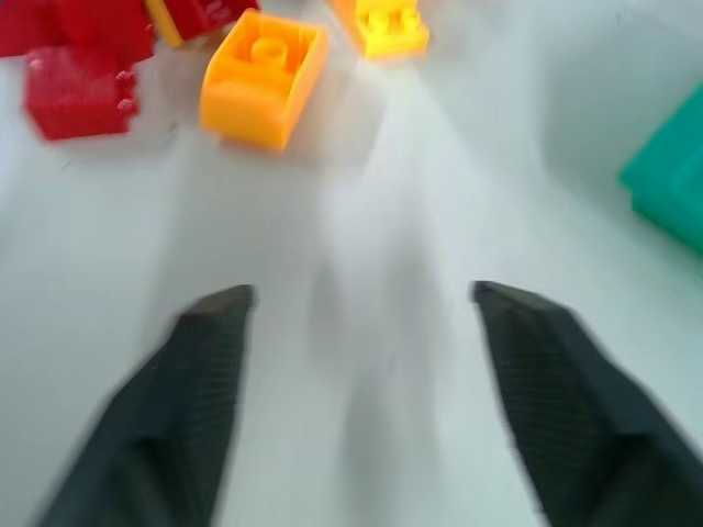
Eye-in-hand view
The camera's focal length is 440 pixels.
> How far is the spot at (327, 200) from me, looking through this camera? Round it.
About 16 centimeters.
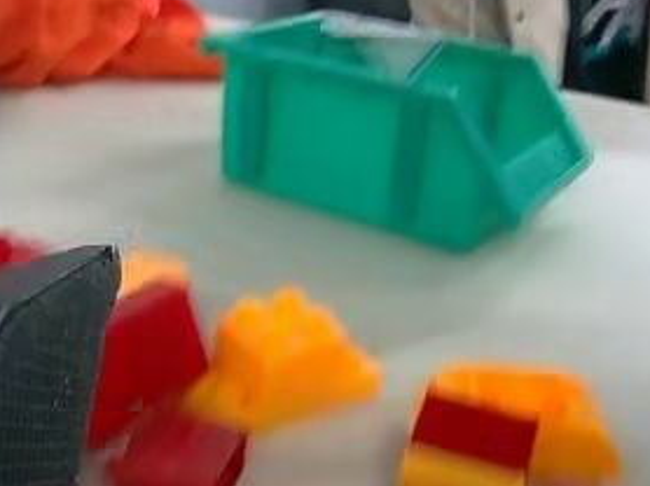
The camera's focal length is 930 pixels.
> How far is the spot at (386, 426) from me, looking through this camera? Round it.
About 31 centimeters.
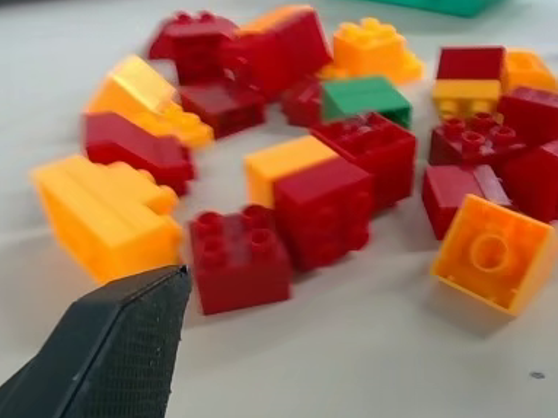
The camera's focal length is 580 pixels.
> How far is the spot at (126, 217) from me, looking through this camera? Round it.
About 20 centimeters.
